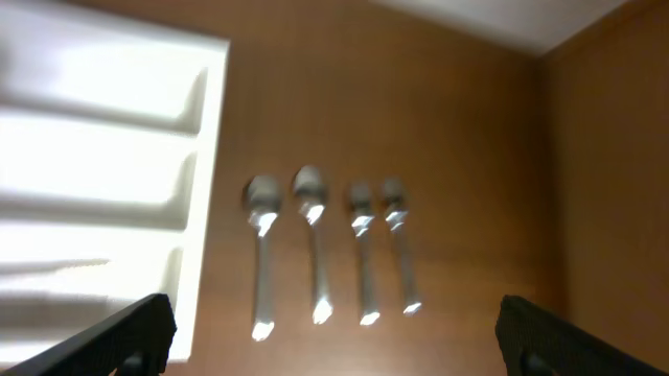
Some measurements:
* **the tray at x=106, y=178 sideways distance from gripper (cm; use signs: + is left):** 24.1
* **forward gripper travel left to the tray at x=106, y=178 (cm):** 25.6
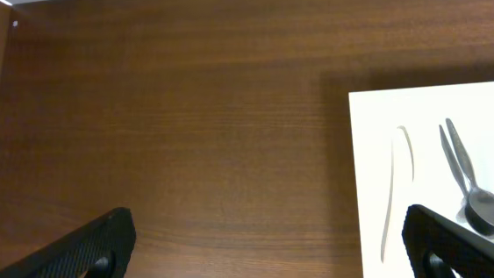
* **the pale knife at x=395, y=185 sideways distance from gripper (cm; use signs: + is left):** -15.8
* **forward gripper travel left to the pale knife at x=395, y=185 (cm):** 21.9
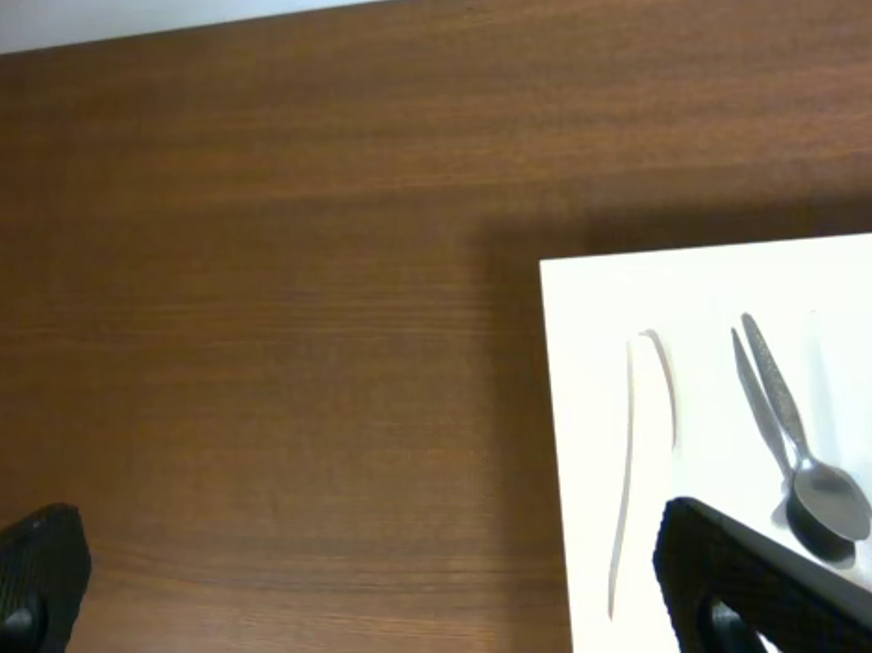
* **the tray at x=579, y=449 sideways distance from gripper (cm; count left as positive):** -11.1
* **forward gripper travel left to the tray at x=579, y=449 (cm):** 19.4
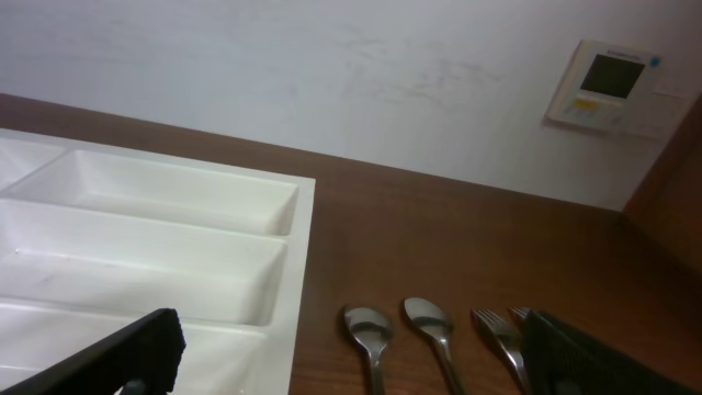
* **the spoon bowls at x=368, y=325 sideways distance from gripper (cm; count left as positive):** -1.7
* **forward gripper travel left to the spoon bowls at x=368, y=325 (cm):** 16.3
